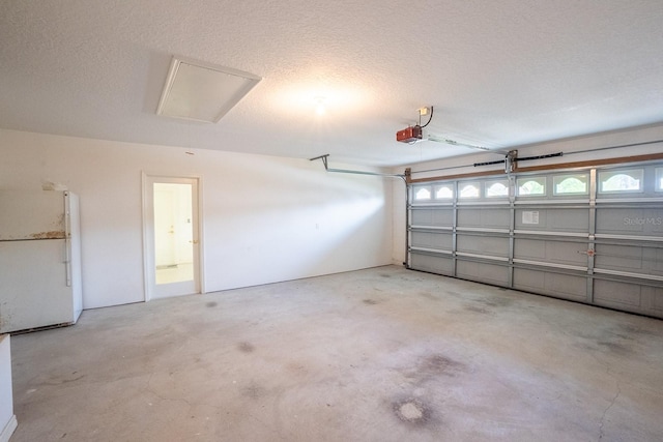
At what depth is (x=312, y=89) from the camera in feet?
8.48

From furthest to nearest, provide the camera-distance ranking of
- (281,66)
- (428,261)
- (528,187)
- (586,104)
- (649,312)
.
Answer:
(428,261)
(528,187)
(649,312)
(586,104)
(281,66)

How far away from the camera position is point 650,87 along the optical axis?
2.58m

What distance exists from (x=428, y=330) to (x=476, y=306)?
1.29 meters

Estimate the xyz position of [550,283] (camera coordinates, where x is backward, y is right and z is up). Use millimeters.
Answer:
(-4801, 3660, -1038)

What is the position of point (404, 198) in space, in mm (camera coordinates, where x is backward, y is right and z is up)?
(-7219, 1834, 572)

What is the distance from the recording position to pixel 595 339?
318cm

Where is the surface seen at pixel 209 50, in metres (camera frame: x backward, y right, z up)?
(-1.95, -0.83, 1.16)

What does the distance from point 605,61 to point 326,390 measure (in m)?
3.28

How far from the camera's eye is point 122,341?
10.3 ft

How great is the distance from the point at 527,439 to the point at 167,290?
494 cm

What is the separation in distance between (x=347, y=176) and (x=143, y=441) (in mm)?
5687

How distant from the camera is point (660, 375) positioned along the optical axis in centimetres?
248

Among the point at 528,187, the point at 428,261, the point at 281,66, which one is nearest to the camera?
the point at 281,66

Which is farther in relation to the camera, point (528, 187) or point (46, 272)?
point (528, 187)

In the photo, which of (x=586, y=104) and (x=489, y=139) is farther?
(x=489, y=139)

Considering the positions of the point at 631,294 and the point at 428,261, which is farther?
the point at 428,261

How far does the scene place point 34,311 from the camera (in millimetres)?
3350

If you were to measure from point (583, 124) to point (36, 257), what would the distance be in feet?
22.7

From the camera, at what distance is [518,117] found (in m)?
3.43

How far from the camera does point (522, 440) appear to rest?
1.77m

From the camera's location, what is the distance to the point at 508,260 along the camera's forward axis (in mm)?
5262

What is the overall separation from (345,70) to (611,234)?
182 inches
